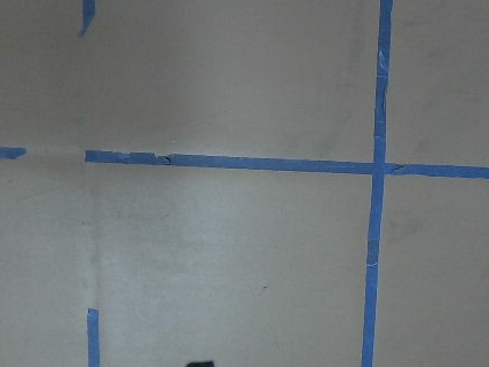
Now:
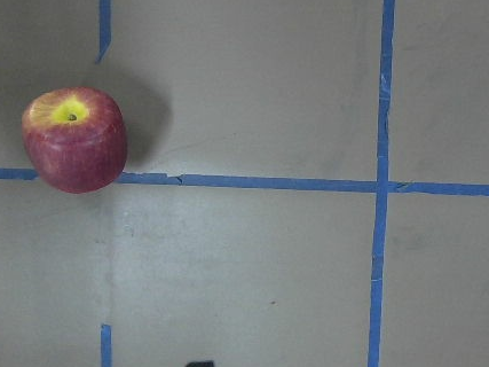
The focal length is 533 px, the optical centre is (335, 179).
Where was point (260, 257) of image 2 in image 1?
[252, 240]
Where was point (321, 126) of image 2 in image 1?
[315, 105]
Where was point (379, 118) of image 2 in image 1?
[376, 97]
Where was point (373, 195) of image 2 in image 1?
[370, 177]
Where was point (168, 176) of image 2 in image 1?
[157, 155]
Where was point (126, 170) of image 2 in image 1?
[112, 149]
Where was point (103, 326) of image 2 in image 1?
[90, 310]
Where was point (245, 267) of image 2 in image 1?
[236, 251]
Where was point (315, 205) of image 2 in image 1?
[309, 187]
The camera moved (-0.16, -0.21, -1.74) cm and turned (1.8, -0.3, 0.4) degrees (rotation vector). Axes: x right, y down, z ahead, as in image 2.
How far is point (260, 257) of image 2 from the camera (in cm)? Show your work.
Same point in image 1: (252, 240)
Lens distortion: small
Without the rotation = (252, 240) rotated by (-1.8, 0.3, -0.4) degrees = (255, 258)
Parallax in x = 255 - 260 = -5 px, too small to triangulate
Depth by eye ≈ 47.6 cm
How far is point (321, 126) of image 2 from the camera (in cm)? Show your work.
Same point in image 1: (315, 105)
Lens distortion: small
Without the rotation = (315, 105) rotated by (-1.8, 0.3, -0.4) degrees = (317, 122)
Parallax in x = 317 - 321 = -4 px, too small to triangulate
Depth by eye ≈ 46.1 cm
